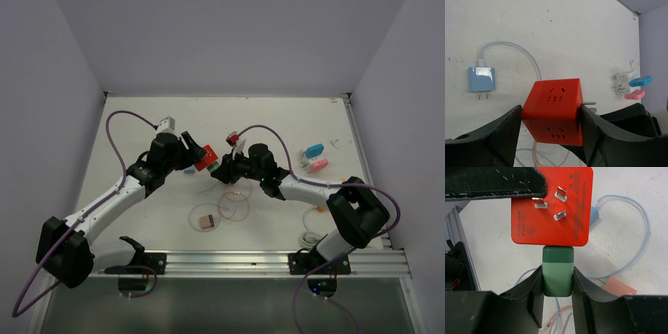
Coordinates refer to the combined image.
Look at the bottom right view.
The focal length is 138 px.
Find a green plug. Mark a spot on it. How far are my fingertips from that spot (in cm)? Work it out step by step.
Where the fingertips would meet: pixel (558, 269), depth ≈ 14.9 cm
Green plug: pixel (557, 271), depth ≈ 11.5 cm
Ahead = object depth - fingertip depth = 11.5 - 14.9 = -3.4 cm
Right of the fingertips ≈ 0.0 cm
Down from the fingertips ≈ -0.2 cm
Total distance = √(ahead² + right² + down²) = √((-3.4)² + 0.0² + (-0.2)²) = 3.4 cm
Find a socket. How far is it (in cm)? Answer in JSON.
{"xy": [553, 205], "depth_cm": 9.7}
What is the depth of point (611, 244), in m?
0.253
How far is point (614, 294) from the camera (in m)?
0.204
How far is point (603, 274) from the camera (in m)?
0.245
